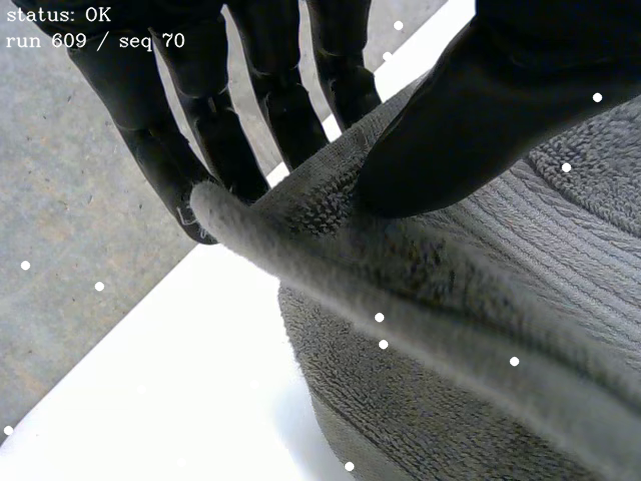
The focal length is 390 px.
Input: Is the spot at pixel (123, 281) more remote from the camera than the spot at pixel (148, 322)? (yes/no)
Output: yes
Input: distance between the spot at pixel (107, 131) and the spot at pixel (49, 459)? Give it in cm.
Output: 40.4
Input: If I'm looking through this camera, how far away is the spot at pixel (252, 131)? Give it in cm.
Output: 65.4
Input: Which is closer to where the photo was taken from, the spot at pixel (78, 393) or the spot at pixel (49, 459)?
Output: spot at pixel (49, 459)
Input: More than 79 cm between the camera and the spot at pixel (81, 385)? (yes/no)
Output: no
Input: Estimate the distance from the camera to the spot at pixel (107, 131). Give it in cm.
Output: 54.4
